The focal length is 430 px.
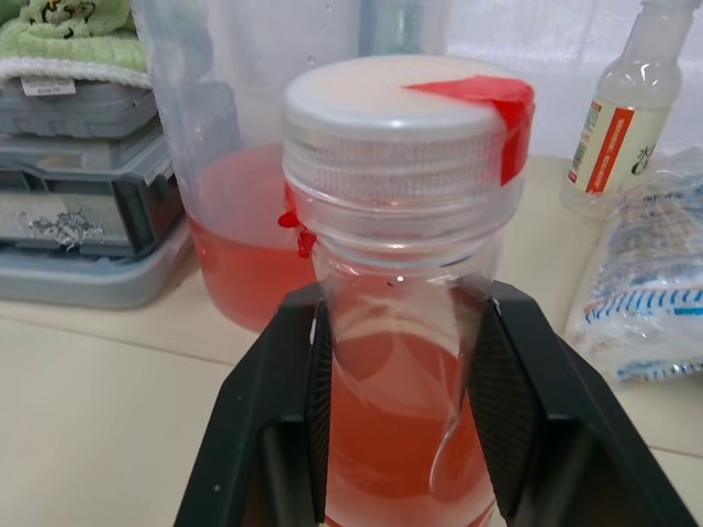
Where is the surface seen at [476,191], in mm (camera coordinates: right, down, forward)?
(17, -9, 61)

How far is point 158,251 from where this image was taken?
0.306 meters

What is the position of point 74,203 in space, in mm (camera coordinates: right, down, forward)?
(-185, -36, 284)

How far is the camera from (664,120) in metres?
0.365

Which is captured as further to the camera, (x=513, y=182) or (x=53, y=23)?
(x=53, y=23)

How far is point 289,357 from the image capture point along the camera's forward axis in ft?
0.217

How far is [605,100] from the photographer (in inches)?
14.68

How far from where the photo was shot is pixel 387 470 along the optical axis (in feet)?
0.308

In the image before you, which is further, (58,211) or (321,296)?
(58,211)

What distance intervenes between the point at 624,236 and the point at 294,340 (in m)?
0.320

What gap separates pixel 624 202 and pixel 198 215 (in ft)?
1.106

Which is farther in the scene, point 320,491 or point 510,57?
point 510,57

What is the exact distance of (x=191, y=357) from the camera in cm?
27.3

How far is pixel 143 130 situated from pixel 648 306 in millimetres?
354

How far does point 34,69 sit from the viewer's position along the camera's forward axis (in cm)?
26.8

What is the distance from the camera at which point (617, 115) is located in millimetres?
367

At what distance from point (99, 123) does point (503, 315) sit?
0.327 m
